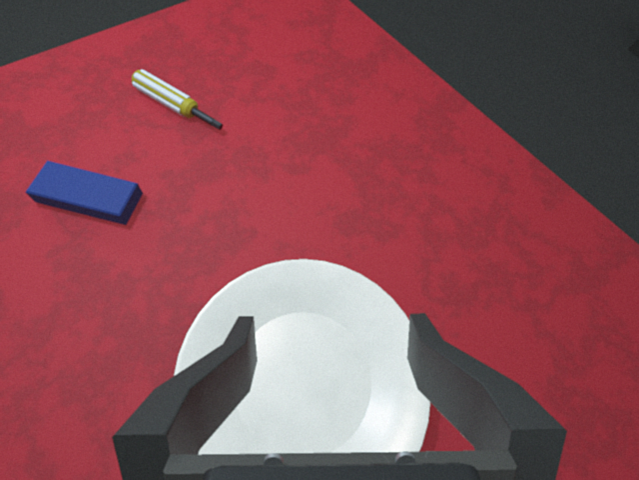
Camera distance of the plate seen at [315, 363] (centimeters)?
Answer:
~31.5 cm
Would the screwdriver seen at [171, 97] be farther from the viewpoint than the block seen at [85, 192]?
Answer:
Yes
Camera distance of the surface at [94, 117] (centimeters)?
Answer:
~40.6 cm
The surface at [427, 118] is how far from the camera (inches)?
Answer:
~17.9 in
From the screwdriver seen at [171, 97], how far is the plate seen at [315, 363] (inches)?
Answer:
~11.8 in
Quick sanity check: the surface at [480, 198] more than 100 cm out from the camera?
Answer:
No
